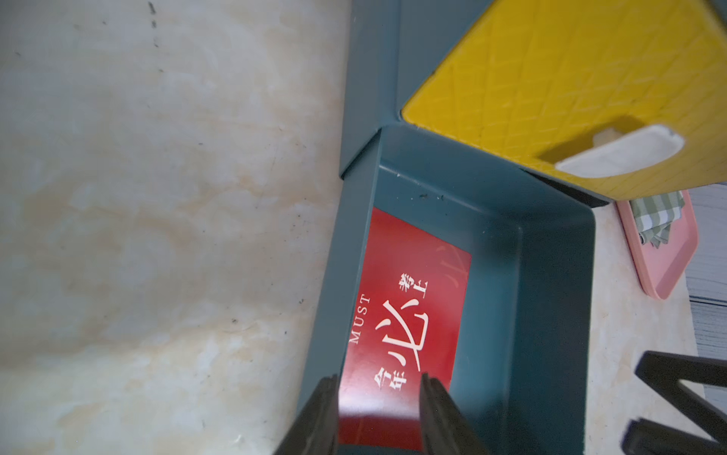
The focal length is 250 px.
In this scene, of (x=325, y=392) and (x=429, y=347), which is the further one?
(x=429, y=347)

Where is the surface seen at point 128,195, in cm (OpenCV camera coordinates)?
(-11.7, -2.0, 12.3)

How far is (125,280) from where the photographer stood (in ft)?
0.393

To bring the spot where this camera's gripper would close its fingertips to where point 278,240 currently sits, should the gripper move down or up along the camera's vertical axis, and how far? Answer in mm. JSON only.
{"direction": "up", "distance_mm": 50}

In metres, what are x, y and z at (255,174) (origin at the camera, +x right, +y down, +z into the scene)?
(-0.068, -0.035, 0.149)

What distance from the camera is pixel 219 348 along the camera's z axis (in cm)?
13.3

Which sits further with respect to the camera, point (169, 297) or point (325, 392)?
point (169, 297)

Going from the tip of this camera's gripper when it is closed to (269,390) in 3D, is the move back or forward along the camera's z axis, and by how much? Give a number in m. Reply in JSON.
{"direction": "forward", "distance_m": 0.047}

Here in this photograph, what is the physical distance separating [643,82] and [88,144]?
0.208m

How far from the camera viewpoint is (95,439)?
0.111 meters

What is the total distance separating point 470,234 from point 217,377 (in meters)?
0.189

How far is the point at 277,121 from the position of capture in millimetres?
157

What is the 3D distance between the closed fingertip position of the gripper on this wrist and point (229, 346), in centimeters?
8.6

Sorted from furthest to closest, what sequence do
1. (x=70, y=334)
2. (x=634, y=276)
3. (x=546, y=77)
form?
(x=634, y=276) > (x=70, y=334) > (x=546, y=77)

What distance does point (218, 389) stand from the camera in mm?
132

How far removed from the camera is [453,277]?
0.193m

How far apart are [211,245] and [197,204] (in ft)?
0.069

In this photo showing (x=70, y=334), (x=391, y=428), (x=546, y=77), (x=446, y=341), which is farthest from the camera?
(x=446, y=341)

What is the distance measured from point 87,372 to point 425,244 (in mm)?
187

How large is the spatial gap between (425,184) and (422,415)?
5.38 inches

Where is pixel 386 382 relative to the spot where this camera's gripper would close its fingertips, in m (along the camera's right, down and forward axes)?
(0.010, 0.035, 0.067)

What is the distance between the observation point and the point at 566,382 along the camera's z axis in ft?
0.568

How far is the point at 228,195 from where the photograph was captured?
14.2cm

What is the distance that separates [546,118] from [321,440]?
0.112 m

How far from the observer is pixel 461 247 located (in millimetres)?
199

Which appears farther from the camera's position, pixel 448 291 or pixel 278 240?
pixel 448 291

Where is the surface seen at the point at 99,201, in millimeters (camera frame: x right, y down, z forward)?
(-127, -17, 118)
